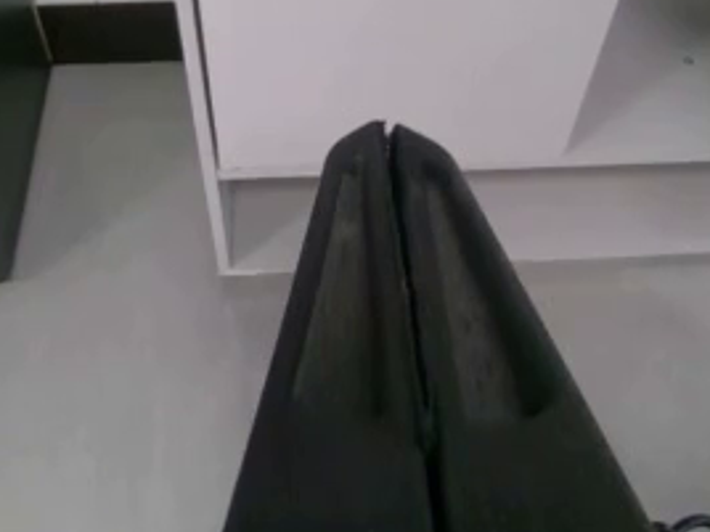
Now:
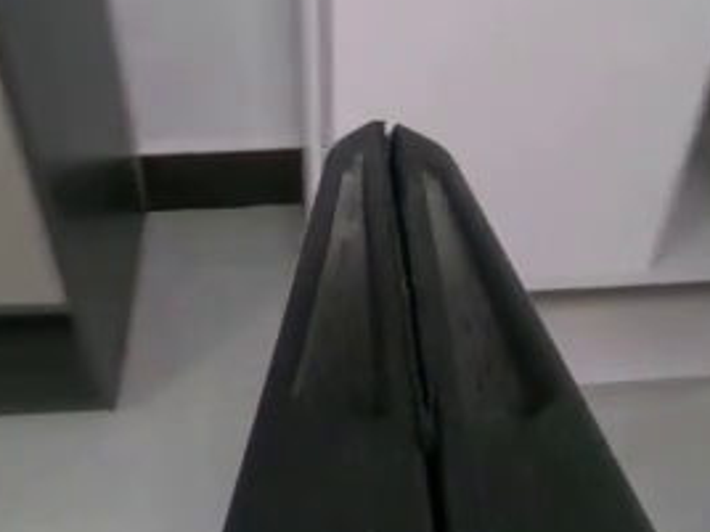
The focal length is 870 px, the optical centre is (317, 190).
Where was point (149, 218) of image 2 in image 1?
[56, 72]
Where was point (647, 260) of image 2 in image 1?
[563, 150]
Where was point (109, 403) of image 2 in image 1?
[2, 274]
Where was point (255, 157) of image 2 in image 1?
[165, 10]
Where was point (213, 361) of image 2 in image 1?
[112, 232]
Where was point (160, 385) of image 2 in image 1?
[55, 257]
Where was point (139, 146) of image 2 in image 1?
out of view
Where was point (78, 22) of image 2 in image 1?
out of view
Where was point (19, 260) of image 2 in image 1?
out of view
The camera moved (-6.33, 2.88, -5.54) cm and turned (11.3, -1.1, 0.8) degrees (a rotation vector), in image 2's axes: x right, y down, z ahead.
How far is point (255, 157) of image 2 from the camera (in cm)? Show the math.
Match in image 1: (165, 10)
Lens distortion: small
Corrected for the turn = (165, 10) rotated by (-11.3, 1.1, -0.8) degrees = (184, 186)
Parallax in x = 184 − 255 = -71 px
Pixels from centre = 184 − 317 = -133 px
Depth = (focal length × move right − pixels from centre × move ahead) / parallax = (870 × (-6.33) − (-133) × (-5.54)) / (-71) = (-5507.1 − 736.82) / (-71) = -6243.92 / (-71) = 87.9 cm
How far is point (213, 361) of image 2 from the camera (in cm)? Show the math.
Match in image 1: (112, 232)
Lens distortion: small
Corrected for the turn = (112, 232) rotated by (-11.3, 1.1, -0.8) degrees = (126, 410)
Parallax in x = 126 − 213 = -87 px
Pixels from centre = 126 − 317 = -191 px
Depth = (focal length × move right − pixels from centre × move ahead) / parallax = (870 × (-6.33) − (-191) × (-5.54)) / (-87) = (-5507.1 − 1058.14) / (-87) = -6565.24 / (-87) = 75.5 cm
